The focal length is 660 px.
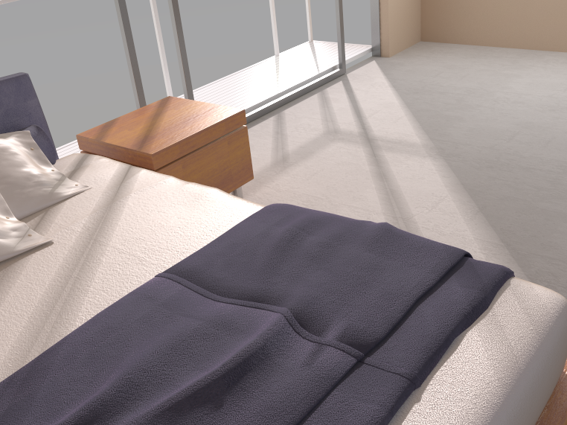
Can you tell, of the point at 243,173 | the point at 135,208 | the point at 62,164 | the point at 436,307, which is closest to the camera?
the point at 436,307

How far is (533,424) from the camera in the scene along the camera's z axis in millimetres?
1606

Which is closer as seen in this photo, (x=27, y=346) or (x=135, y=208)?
(x=27, y=346)

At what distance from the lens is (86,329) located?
1.77m

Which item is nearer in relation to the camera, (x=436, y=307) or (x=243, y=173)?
(x=436, y=307)

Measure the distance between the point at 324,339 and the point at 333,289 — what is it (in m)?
0.22

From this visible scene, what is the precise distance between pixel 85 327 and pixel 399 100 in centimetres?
358

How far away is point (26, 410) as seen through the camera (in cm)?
149

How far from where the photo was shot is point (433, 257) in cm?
189

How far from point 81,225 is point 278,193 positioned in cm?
154

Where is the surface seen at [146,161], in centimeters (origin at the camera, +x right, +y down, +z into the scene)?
(-61, -23, 293)

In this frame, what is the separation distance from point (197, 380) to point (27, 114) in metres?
1.88

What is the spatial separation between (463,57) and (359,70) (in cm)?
90

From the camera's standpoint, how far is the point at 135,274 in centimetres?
201

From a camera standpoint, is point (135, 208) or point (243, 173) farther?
point (243, 173)

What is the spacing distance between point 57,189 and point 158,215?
1.63ft

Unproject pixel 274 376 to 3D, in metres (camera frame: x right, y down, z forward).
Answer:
(-0.02, 0.37, 1.51)

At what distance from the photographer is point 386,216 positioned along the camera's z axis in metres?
3.35

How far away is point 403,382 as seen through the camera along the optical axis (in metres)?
1.47

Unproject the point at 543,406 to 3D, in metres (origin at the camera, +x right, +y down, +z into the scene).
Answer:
(0.64, 0.48, 1.65)

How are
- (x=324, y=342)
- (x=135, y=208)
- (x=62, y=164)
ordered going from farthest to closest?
(x=62, y=164) → (x=135, y=208) → (x=324, y=342)

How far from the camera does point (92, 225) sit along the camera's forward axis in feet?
7.64

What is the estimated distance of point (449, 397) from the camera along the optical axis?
57.0 inches
